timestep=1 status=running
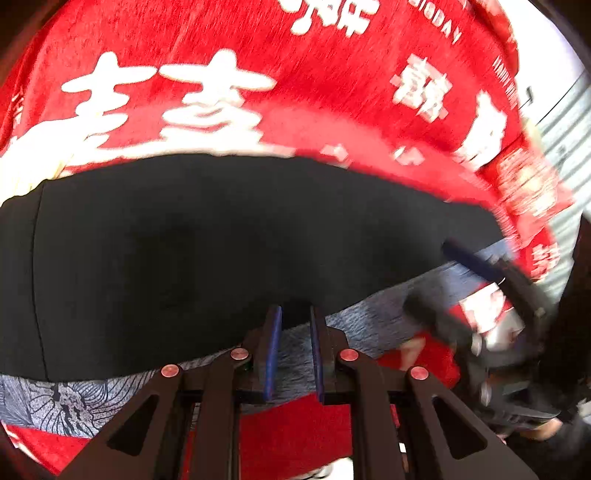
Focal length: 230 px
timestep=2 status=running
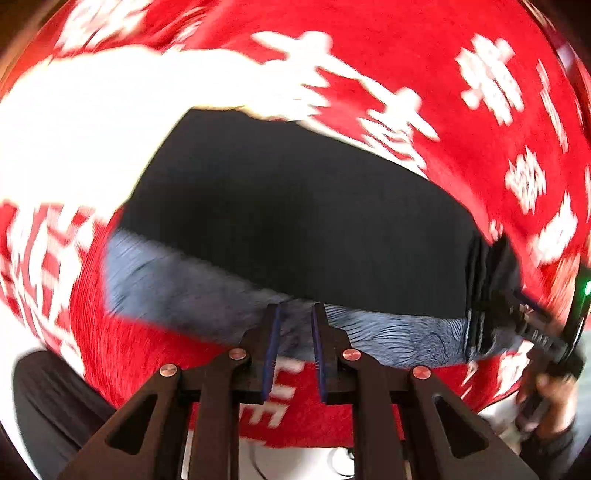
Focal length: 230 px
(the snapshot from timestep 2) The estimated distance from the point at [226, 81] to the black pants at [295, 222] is 0.24 m.
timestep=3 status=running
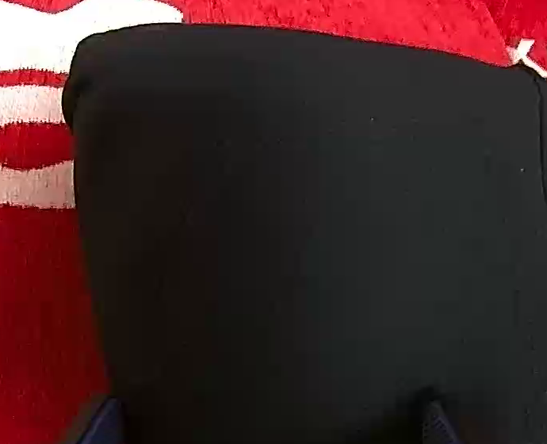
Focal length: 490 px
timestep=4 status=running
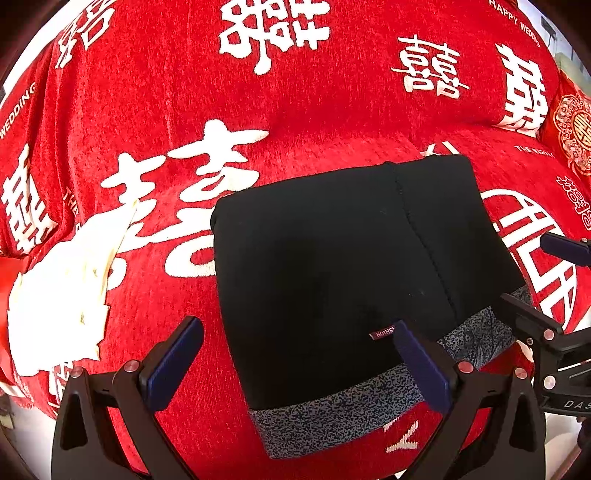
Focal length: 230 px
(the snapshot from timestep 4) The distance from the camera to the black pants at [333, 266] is 0.15 m.
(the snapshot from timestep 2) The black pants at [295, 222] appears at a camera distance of 0.14 m.
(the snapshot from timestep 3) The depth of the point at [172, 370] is 0.11 m.
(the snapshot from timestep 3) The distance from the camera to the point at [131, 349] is 0.12 m.
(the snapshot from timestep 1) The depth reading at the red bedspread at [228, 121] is 0.24 m.
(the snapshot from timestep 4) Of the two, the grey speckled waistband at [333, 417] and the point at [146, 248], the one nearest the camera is the grey speckled waistband at [333, 417].
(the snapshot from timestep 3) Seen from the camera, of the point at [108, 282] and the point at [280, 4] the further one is the point at [280, 4].
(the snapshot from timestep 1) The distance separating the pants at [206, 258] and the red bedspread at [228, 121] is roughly 0.20 m.
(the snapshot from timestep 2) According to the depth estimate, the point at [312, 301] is 0.13 m from the camera.
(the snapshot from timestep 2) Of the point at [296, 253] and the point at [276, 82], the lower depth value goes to the point at [296, 253].
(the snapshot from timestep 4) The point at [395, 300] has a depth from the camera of 0.14 m.
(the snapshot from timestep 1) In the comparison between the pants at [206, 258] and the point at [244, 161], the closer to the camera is the pants at [206, 258].
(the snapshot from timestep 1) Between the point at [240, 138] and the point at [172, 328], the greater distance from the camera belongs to the point at [240, 138].
